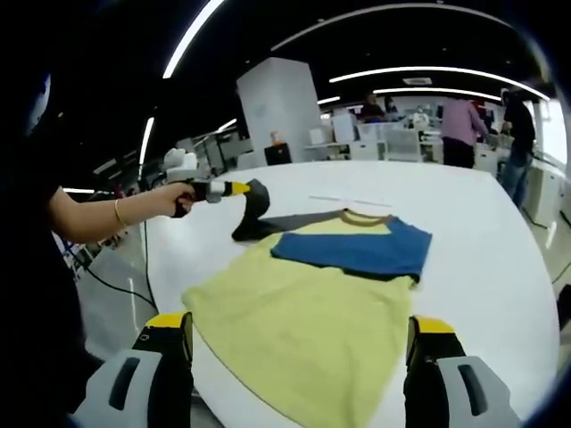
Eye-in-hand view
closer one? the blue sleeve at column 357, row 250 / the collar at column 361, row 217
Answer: Going with the blue sleeve.
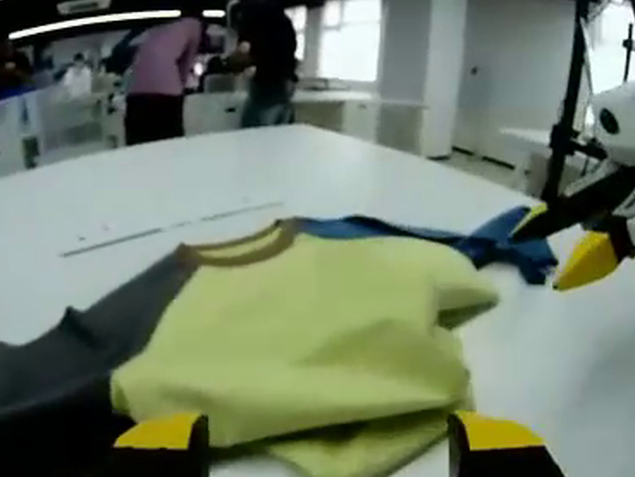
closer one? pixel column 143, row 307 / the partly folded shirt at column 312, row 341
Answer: Going with the partly folded shirt at column 312, row 341.
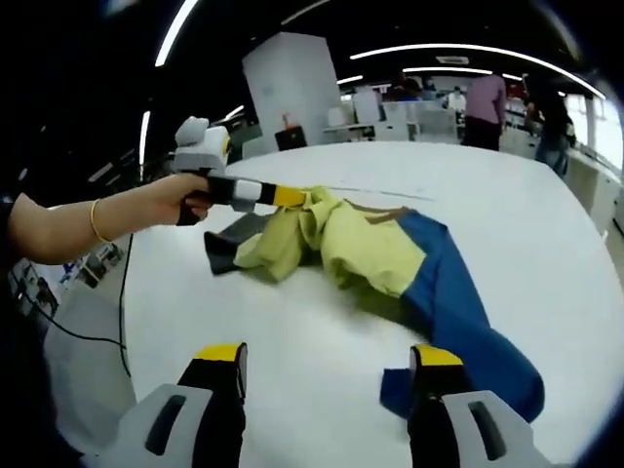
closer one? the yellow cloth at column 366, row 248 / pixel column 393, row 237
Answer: Going with the yellow cloth at column 366, row 248.
